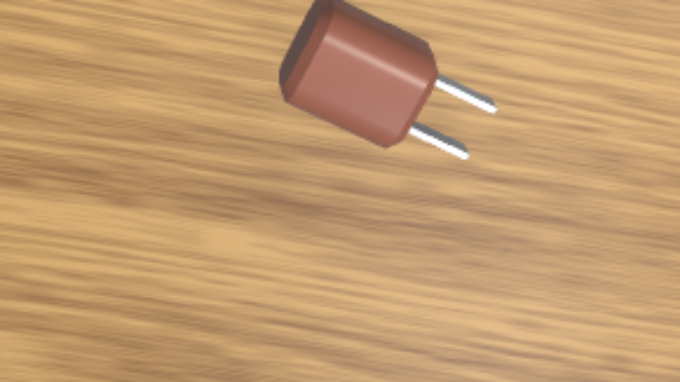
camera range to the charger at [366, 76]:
10 inches
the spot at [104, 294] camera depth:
12 inches
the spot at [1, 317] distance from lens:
12 inches
